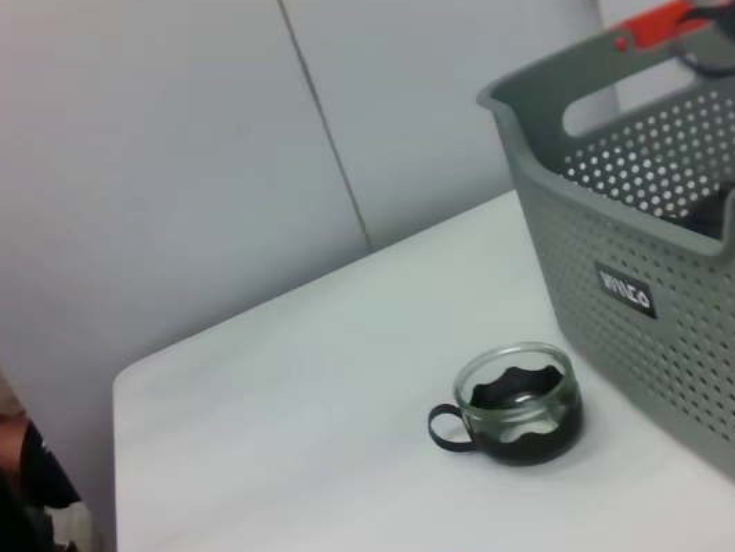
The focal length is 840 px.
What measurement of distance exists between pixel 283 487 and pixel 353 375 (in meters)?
0.124

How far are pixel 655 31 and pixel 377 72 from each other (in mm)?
314

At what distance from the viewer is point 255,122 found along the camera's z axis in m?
0.815

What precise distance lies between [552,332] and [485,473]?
0.150 m

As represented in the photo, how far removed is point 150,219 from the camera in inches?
32.15

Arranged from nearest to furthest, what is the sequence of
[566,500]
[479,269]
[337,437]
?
1. [566,500]
2. [337,437]
3. [479,269]

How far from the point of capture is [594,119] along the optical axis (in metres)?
0.942

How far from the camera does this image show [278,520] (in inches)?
21.79

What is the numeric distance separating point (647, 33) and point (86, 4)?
18.28 inches

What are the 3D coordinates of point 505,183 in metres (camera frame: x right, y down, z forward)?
(0.153, -0.102, 0.925)

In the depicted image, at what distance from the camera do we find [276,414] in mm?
669

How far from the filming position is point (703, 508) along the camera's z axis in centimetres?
43.8

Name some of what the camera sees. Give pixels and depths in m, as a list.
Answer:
- grey-green bin (670, 291): 0.410 m

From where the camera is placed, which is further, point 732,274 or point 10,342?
point 10,342

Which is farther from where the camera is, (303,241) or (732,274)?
(303,241)

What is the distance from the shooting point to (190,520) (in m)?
0.589

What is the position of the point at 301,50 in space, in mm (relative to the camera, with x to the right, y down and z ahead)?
(-63, -216, 806)

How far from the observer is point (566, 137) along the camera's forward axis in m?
0.601
